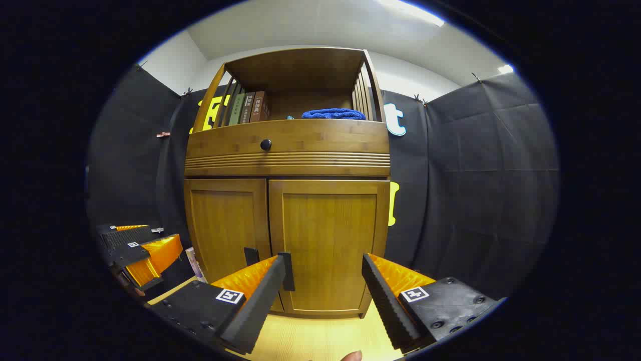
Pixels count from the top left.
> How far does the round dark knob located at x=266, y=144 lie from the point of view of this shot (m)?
The round dark knob located at x=266, y=144 has a depth from the camera of 0.331 m.
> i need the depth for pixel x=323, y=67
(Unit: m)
The depth of pixel x=323, y=67 is 0.568 m.
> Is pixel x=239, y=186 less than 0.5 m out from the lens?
yes
